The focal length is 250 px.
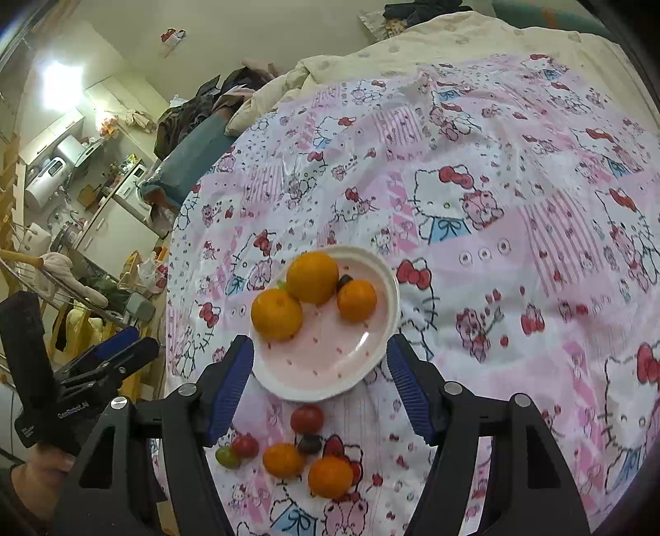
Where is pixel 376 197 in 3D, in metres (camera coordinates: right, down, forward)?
(0.084, -0.114, 0.357)

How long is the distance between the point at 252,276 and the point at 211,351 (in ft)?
0.440

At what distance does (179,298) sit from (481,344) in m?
0.545

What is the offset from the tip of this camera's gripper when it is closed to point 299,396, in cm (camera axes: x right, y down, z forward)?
(-2.2, 8.7, 10.6)

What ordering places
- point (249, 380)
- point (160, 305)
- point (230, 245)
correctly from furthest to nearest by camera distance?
point (160, 305) → point (230, 245) → point (249, 380)

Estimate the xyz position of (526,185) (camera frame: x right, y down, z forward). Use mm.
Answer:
(234, -102, 204)

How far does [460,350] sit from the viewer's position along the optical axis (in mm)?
205

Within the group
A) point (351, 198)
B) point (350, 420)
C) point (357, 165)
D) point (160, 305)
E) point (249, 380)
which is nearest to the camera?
point (350, 420)

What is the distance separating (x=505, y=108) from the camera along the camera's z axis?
0.928 ft

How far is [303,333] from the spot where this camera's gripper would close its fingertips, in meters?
0.186

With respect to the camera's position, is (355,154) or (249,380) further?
(355,154)

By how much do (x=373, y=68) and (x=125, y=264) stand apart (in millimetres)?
2304

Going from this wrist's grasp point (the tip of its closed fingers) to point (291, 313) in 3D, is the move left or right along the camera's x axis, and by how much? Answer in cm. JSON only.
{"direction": "left", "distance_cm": 3.4}

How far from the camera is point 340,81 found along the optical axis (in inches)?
23.48

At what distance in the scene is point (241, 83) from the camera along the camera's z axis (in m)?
0.923

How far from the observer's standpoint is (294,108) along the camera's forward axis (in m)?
0.628

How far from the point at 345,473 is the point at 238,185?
1.880 ft

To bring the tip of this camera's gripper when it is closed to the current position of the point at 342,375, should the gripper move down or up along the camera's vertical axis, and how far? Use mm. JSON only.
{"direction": "down", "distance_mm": 66}

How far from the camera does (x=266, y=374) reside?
274mm

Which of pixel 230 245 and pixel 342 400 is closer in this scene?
pixel 342 400

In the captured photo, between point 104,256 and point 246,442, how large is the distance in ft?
8.180

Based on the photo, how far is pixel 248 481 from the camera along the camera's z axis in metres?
0.215

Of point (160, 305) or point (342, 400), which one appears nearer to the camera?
point (342, 400)

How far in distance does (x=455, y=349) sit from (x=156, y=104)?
12.145ft

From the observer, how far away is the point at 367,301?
0.263 metres

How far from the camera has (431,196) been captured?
0.305 meters

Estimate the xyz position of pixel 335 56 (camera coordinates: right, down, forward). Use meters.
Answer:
(0.059, -0.813, 0.685)
